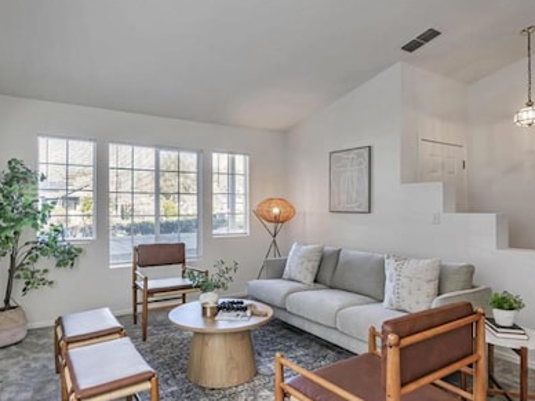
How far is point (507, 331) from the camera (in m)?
2.305
